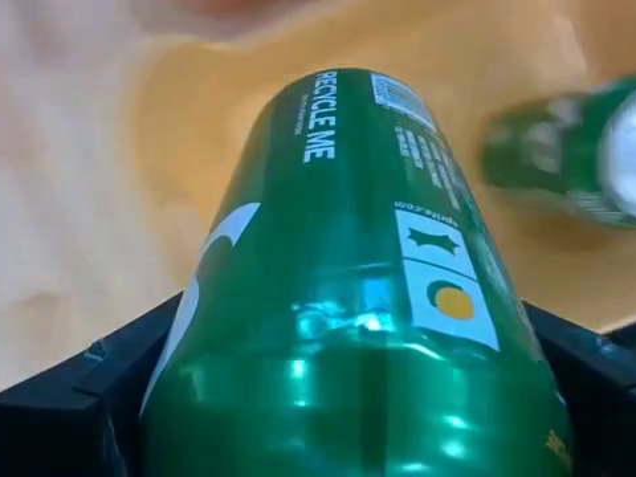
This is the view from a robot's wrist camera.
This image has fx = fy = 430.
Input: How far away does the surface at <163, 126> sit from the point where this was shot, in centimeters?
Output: About 29.3 cm
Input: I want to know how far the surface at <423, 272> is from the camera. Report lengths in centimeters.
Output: About 6.3 cm
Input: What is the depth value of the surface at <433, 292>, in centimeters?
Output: About 6.1 cm
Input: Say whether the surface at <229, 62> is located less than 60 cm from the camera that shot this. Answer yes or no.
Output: Yes
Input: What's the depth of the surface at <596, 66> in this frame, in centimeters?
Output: About 27.5 cm
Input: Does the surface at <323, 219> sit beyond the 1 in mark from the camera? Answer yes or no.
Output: Yes
